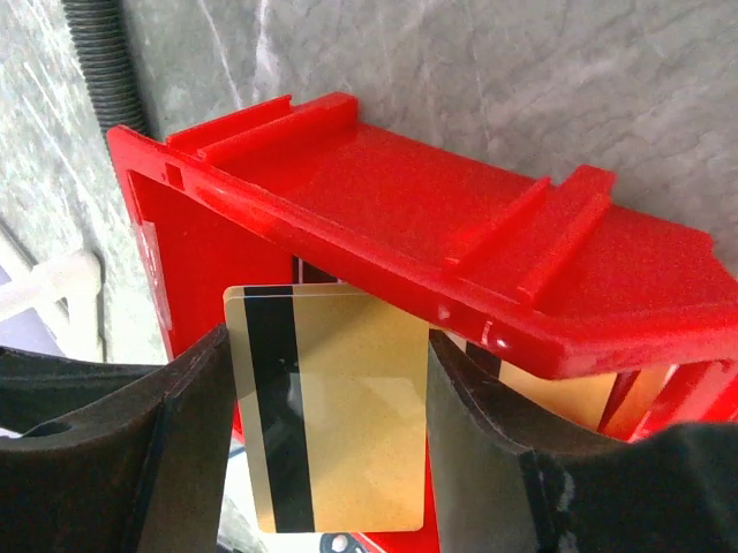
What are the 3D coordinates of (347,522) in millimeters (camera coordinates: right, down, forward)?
(-7, 79, 160)

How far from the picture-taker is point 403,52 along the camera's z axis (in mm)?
163

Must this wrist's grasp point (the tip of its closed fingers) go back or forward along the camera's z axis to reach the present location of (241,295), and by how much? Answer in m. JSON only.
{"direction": "back", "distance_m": 0.019}

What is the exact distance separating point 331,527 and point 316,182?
10.9 cm

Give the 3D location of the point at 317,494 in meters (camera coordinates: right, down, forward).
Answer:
(-0.016, 0.068, 0.155)

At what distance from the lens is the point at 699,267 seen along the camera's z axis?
119 millimetres

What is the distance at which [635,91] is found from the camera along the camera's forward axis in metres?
0.129

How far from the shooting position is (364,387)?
0.462 ft

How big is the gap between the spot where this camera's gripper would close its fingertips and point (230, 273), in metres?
0.072

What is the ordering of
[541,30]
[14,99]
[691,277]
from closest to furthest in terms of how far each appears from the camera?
[691,277], [541,30], [14,99]

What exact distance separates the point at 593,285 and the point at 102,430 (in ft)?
0.312

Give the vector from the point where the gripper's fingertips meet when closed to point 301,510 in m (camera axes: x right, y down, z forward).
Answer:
(-0.011, 0.056, 0.009)

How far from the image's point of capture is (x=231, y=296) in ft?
0.425

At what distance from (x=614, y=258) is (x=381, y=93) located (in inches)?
3.91

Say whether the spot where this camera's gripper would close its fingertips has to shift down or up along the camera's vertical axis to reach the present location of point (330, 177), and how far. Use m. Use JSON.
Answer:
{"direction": "up", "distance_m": 0.046}

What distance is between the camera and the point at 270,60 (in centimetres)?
20.1

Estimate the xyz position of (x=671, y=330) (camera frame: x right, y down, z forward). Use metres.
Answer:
(0.054, 0.010, 0.091)

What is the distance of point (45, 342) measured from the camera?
2.403 ft

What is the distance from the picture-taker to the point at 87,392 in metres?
0.181

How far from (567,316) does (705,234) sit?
0.216 ft

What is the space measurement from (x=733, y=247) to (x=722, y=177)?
0.019 meters

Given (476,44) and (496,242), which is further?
(476,44)

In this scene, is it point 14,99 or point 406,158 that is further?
point 14,99

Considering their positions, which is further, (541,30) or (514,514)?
(541,30)

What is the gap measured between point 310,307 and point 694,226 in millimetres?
105

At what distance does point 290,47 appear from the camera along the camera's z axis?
0.628 ft

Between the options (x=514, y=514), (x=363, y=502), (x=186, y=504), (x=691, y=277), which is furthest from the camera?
(x=363, y=502)
